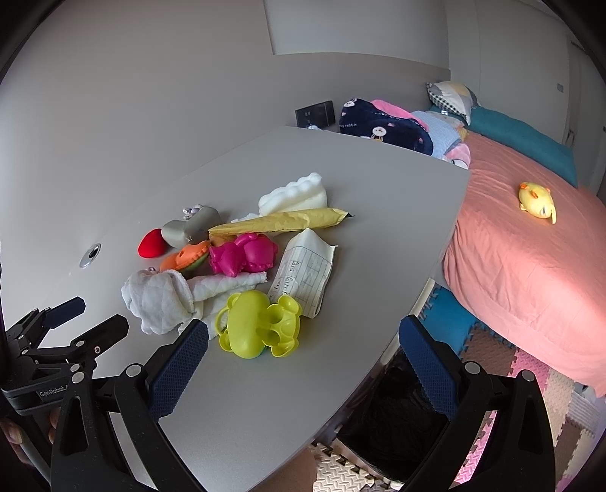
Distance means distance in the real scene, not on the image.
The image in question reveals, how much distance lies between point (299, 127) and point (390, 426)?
3.355ft

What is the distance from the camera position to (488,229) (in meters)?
0.603

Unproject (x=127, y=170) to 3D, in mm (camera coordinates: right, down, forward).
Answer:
(-353, -170, 346)

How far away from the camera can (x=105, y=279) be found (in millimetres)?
258

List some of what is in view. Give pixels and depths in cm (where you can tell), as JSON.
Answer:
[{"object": "pink toy", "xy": [242, 254], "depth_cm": 20.2}, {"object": "pink cover", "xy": [530, 242]}, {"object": "black-lined bin", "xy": [394, 420], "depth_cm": 61.2}, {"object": "lime-green toy", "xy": [260, 329], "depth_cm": 16.2}, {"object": "yellow plush toy", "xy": [538, 201]}, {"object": "crumpled yellow wrapper", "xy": [280, 221], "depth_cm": 23.0}]

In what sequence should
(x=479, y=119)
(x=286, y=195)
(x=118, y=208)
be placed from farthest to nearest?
(x=479, y=119), (x=118, y=208), (x=286, y=195)

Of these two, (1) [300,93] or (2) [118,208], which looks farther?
(1) [300,93]

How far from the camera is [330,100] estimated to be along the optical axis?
65.1cm

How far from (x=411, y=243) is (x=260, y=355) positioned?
190 mm

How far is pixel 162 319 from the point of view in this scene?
6.34 inches

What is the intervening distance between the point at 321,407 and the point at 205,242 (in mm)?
179

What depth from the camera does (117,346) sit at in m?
0.182

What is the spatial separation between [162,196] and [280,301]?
385 mm

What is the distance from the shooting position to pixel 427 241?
0.232 meters

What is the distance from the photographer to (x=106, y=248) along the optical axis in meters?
0.315

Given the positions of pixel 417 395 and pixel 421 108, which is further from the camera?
pixel 421 108

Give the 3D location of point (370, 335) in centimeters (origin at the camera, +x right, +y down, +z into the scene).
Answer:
(5.4, 6.5, 17.4)

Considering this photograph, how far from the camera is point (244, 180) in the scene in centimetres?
37.9
